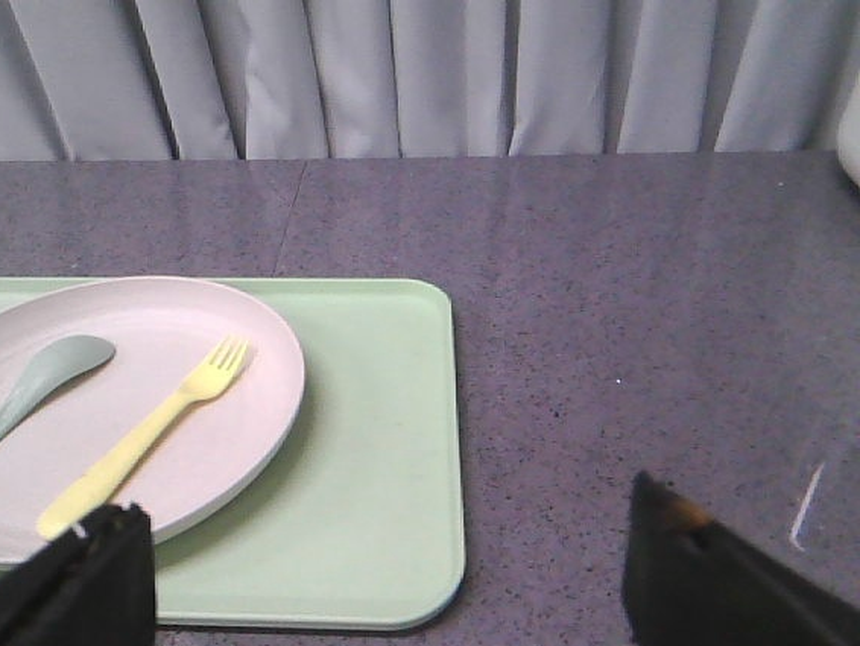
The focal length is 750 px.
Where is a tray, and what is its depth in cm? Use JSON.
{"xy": [345, 538], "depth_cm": 35.6}
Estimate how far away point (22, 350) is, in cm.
46.4
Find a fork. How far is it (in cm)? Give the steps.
Position in the image: (216, 371)
Endpoints: (43, 537), (246, 343)
Size in pixels = √((246 - 43)² + (537 - 343)²) = 281 px
True size ≈ 15.9 cm
Distance from the camera = focal length × true size / size in pixels = 750 × 15.9 / 281 = 42.4 cm
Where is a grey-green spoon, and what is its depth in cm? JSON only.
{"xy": [75, 356], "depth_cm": 45.0}
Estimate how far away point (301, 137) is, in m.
0.709
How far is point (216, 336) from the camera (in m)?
0.473
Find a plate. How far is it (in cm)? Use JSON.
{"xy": [163, 323], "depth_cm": 48.4}
